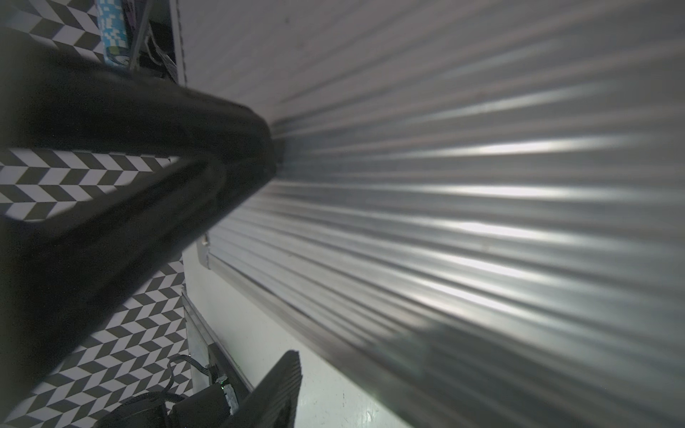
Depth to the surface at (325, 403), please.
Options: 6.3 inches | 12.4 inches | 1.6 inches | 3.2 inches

6.3 inches

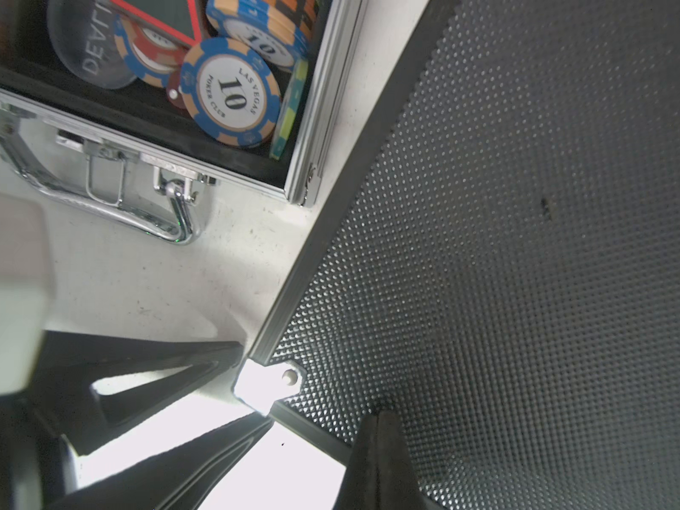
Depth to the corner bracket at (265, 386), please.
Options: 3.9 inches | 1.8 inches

3.9 inches

